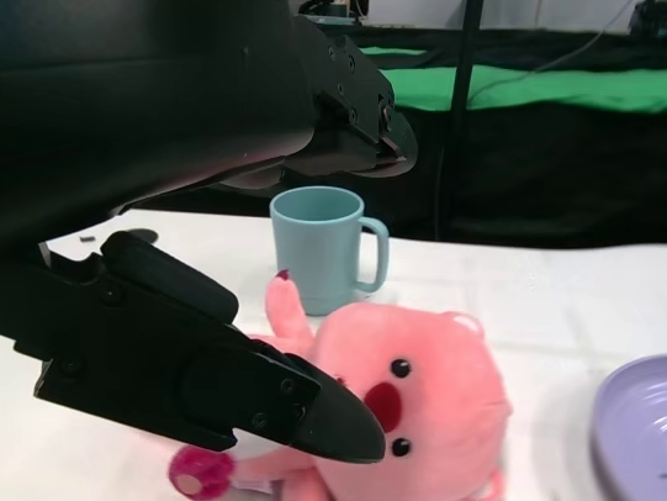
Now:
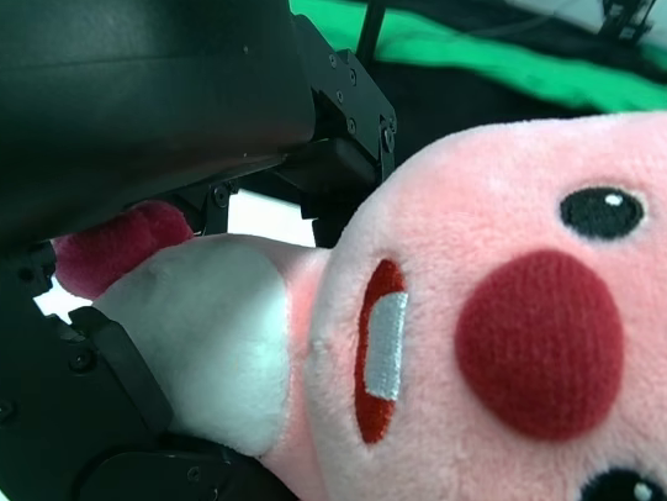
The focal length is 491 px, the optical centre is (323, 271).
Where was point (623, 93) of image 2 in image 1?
out of view
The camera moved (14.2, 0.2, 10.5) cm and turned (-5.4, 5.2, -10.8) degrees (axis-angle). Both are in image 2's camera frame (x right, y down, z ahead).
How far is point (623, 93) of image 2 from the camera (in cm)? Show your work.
Match in image 1: out of view, so can't triangulate
Depth by eye ≈ 71.2 cm
